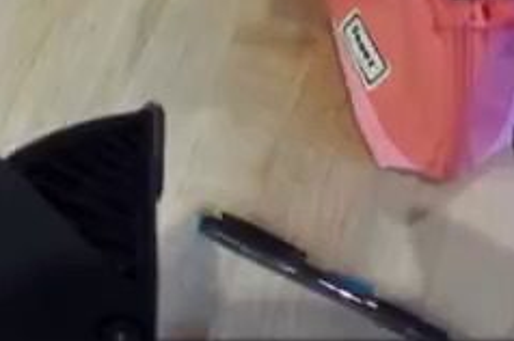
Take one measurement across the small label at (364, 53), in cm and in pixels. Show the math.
Actual size ≈ 3.6 cm
Edges: (345, 19), (379, 80)
Size in the image = sqrt((379 - 345)^2 + (80 - 19)^2) = 70 px
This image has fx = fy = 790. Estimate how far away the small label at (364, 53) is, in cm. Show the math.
Distance from the camera = focal length * actual size / size in the image = 790 * 3.6 / 70 = 40.6 cm
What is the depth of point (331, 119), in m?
0.42
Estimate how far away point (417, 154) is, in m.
0.37
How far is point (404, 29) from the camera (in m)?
0.35
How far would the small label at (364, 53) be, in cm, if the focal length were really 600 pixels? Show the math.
Distance from the camera = focal length * actual size / size in the image = 600 * 3.6 / 70 = 30.9 cm
